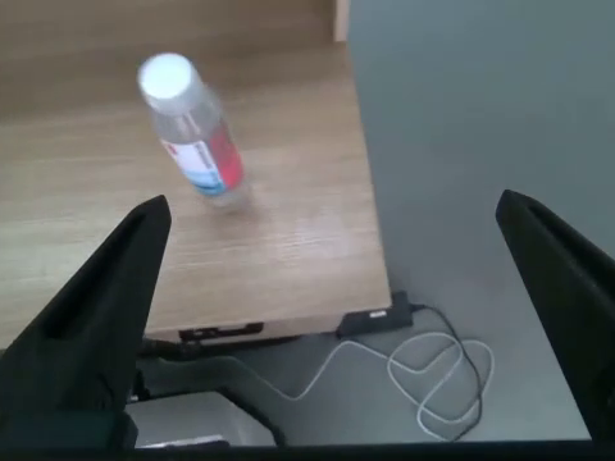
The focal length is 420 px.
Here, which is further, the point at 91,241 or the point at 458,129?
the point at 458,129

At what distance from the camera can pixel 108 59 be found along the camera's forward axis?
53.3 centimetres

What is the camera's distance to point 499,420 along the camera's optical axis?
109.3cm

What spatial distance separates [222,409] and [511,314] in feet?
2.679

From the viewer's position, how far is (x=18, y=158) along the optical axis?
49.0cm

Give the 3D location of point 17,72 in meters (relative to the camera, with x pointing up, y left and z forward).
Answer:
(0.205, 0.376, 0.530)

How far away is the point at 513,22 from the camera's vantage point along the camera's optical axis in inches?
58.37

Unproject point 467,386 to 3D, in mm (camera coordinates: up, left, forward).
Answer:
(-407, -416, 1102)

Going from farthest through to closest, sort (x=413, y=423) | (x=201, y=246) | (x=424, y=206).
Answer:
(x=424, y=206) → (x=413, y=423) → (x=201, y=246)

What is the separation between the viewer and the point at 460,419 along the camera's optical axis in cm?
108.2

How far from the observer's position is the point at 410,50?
145.1 cm

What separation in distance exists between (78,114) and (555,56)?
4.997 ft

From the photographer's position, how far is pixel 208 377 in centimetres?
111.0

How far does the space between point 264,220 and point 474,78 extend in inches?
48.49

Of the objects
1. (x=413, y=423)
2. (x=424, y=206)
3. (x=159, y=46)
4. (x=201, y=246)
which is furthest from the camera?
(x=424, y=206)

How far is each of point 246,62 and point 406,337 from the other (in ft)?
2.852

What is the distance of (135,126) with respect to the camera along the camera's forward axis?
0.501 metres

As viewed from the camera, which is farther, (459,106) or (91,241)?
(459,106)

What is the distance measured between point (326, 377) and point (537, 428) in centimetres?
56.1

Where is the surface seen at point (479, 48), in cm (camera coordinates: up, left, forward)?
(63.1, -59.4, 145.0)

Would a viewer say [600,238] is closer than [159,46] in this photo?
No

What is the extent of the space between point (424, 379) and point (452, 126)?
785 mm

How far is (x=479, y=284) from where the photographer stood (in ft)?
3.928
